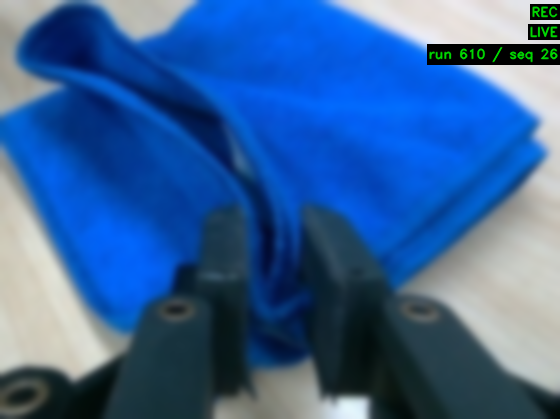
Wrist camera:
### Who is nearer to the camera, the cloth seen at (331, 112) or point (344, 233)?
Point (344, 233)

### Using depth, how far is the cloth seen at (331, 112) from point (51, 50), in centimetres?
11.0 centimeters

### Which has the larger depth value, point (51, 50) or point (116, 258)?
Point (51, 50)

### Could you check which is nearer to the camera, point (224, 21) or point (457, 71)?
Point (457, 71)

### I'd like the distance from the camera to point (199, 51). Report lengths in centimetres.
18.8 centimeters

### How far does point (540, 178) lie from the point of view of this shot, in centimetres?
17.3 centimeters

